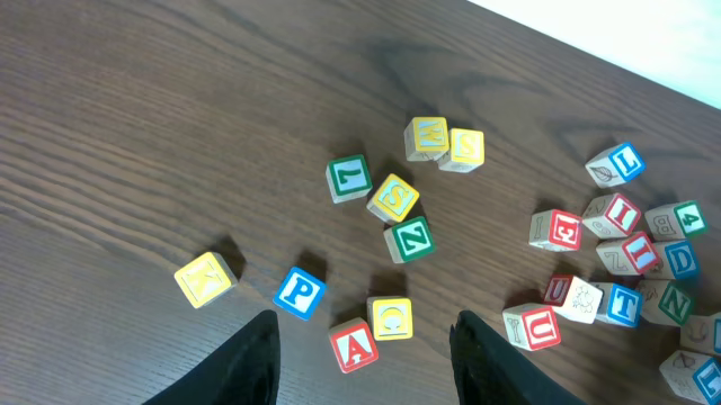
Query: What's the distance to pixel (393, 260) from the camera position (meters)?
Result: 0.312 m.
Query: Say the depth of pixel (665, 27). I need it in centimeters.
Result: 34.1 cm.
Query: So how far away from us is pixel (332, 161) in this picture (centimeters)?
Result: 29.4 cm.
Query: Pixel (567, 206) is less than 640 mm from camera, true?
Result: Yep.
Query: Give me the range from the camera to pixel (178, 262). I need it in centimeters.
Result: 28.9 cm.
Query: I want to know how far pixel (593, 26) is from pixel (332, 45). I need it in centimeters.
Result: 26.2 cm.
